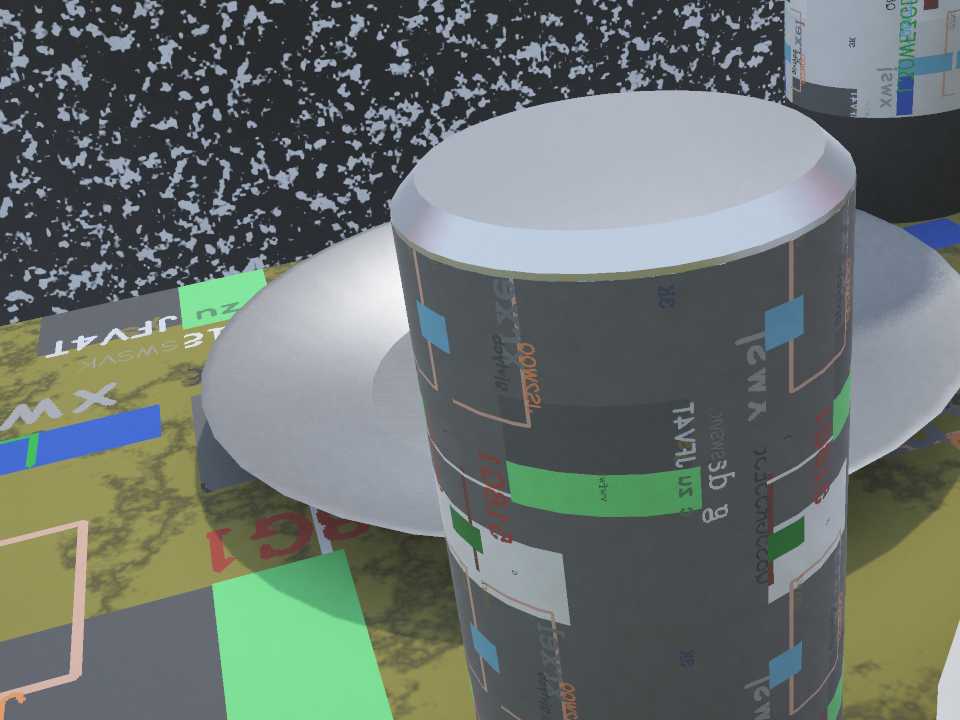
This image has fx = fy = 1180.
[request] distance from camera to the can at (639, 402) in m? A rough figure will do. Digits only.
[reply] 0.15
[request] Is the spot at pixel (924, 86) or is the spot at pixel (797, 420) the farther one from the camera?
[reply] spot at pixel (924, 86)
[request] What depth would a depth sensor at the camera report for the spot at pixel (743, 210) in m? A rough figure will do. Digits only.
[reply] 0.14
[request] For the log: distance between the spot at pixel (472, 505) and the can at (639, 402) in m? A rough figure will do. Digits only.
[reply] 0.04
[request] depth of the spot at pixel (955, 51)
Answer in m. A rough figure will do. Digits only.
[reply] 0.40
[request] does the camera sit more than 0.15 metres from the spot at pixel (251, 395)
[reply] Yep
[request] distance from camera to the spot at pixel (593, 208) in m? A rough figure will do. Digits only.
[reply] 0.15
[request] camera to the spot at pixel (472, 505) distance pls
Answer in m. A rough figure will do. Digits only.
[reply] 0.17
